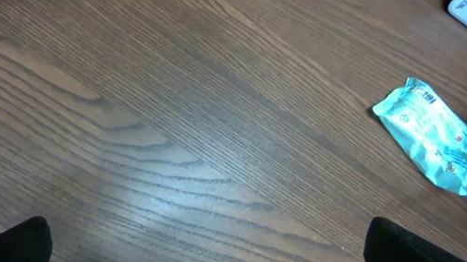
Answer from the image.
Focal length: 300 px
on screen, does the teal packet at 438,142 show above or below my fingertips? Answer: above
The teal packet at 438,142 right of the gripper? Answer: yep
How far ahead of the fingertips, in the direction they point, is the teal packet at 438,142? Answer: roughly 21.6cm
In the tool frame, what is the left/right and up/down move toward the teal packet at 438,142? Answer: 25.9cm to the right, 8.5cm down
